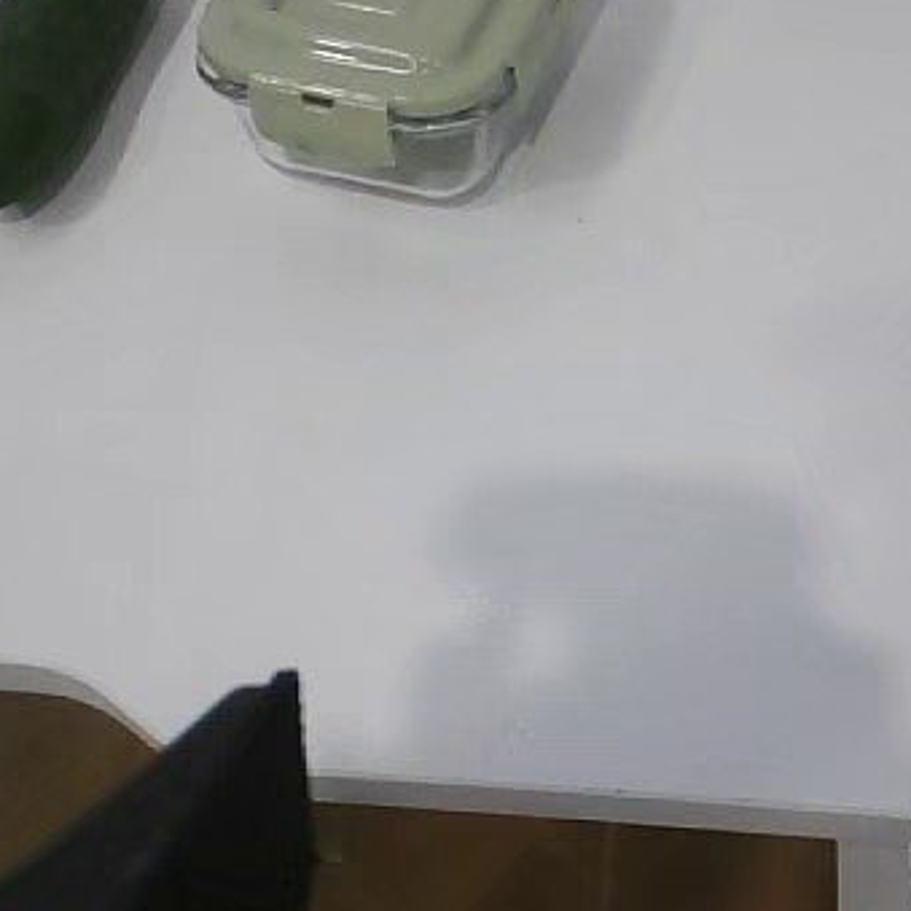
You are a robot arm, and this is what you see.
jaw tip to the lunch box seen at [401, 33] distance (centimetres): 33
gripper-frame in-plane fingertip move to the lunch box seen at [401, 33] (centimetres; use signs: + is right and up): [-6, 3]
